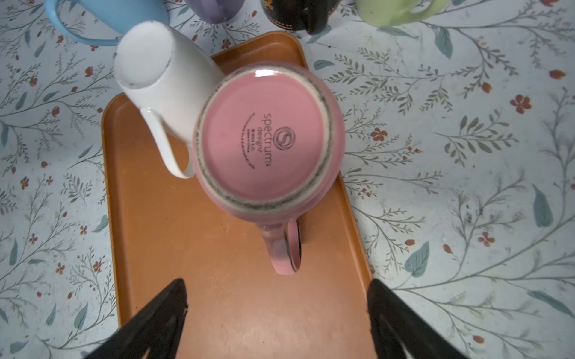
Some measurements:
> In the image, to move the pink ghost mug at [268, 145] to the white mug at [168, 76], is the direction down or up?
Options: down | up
up
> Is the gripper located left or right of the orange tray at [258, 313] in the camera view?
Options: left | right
right
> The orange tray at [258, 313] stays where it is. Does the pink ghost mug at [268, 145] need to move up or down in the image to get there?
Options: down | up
down
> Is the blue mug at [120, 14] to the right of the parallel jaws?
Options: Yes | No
No
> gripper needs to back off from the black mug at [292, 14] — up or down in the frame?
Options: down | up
down
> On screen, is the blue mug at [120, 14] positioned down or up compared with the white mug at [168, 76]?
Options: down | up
up
